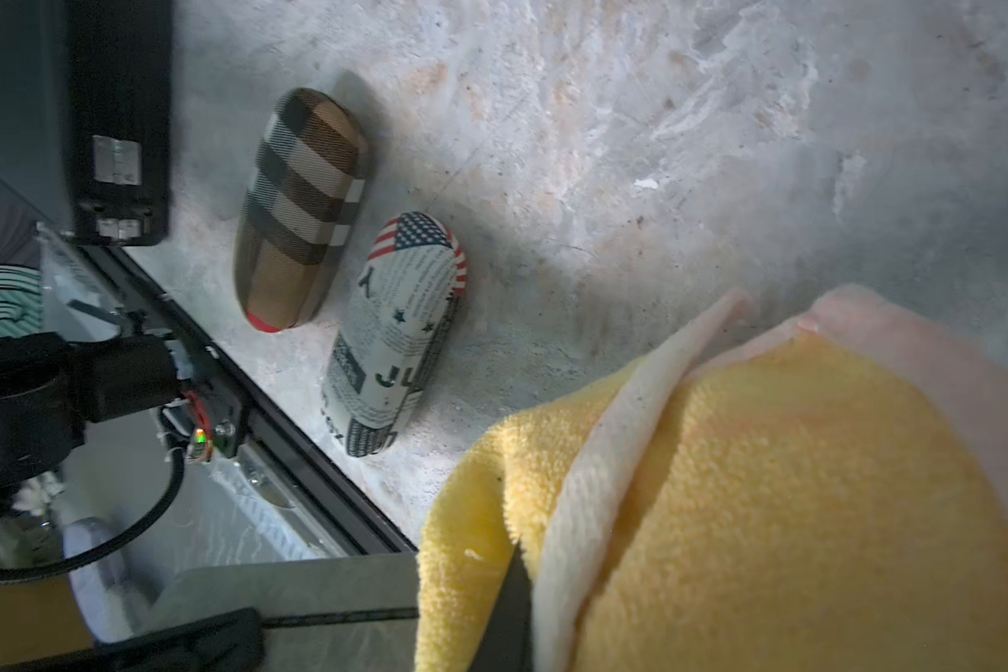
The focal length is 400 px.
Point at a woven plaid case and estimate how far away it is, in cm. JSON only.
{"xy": [312, 159], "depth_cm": 23.2}
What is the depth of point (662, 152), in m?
0.19
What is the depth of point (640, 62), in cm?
18.6
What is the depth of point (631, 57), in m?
0.19
